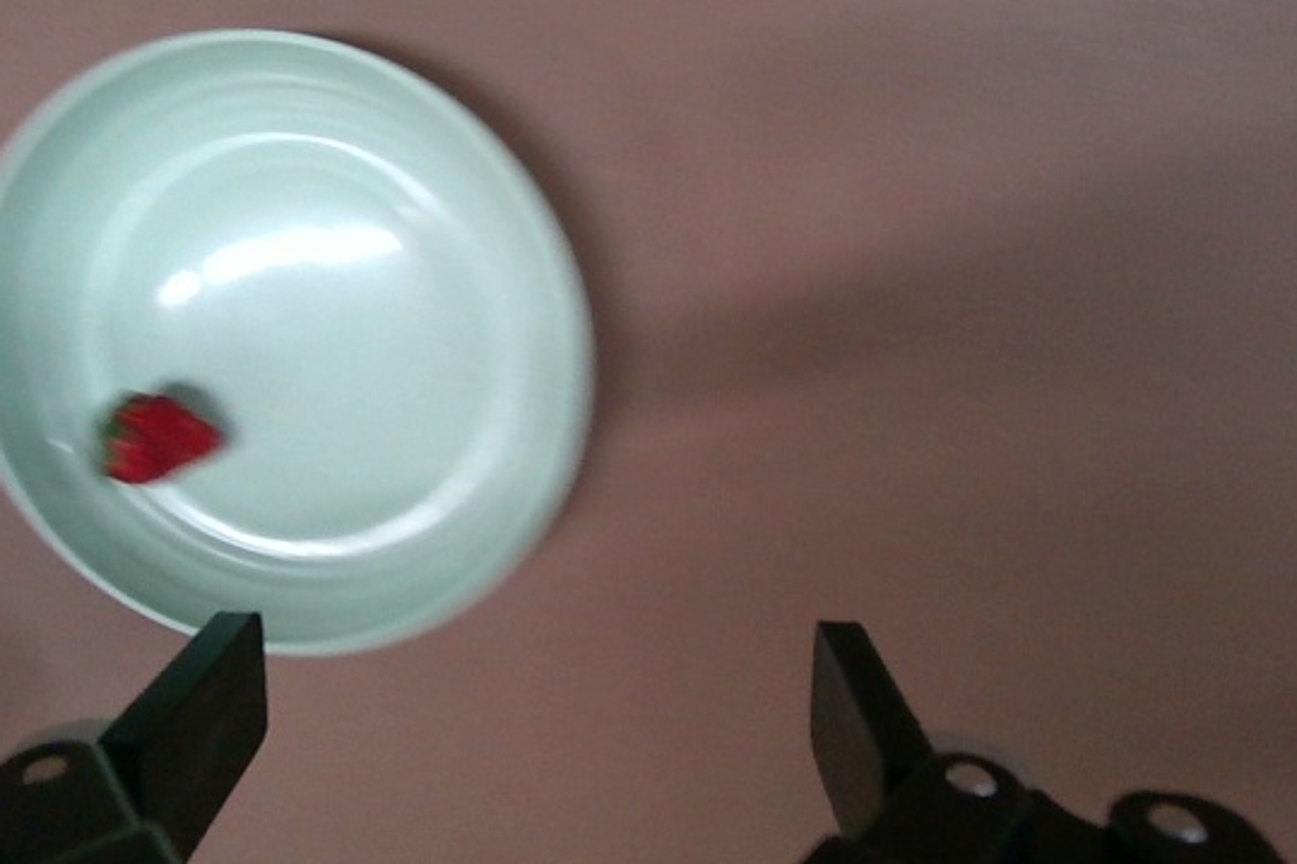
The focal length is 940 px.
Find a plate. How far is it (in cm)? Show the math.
Pixel: (263, 225)
Edge pixels: (273, 32), (273, 648)
Span in pixels = 648 - 32 = 616 px
Actual span ≈ 19.8 cm
Depth = focal length * actual span / span in pixels = 940 * 19.8 / 616 = 30.2 cm
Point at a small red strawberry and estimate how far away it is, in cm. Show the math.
Pixel: (150, 436)
Edge pixels: (134, 393), (170, 471)
Span in pixels = sqrt((170 - 134)^2 + (471 - 393)^2) = 86 px
Actual span ≈ 2.8 cm
Depth = focal length * actual span / span in pixels = 940 * 2.8 / 86 = 30.6 cm
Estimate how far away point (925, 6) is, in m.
0.283
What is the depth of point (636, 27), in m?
0.289
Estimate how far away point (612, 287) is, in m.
0.304
